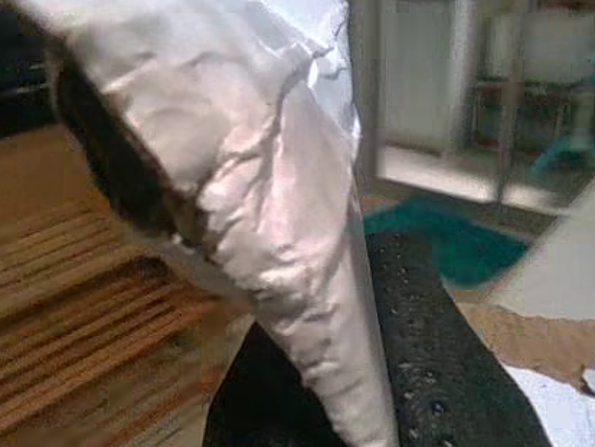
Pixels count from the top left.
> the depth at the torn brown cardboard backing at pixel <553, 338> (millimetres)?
148 mm.
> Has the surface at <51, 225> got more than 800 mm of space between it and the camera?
yes
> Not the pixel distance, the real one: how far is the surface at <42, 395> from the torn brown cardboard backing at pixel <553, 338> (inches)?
Estimated: 34.2 in.
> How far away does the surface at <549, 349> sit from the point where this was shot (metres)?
About 0.142 m.
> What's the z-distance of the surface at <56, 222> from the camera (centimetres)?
Roughly 105.3 cm from the viewpoint.
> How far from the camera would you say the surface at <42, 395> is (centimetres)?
86.4 cm or so.
